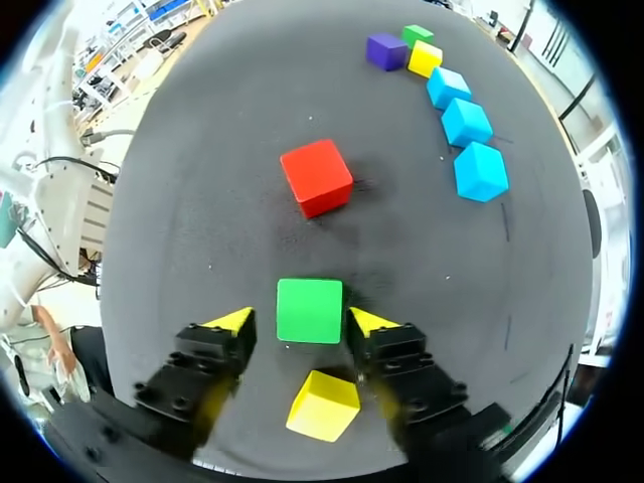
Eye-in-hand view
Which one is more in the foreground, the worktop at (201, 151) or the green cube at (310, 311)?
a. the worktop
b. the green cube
b
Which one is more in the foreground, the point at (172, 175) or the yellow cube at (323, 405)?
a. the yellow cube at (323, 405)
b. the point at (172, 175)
a
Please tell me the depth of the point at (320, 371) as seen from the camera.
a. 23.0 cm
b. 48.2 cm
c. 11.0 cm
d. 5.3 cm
c
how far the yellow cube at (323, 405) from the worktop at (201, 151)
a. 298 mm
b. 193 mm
b
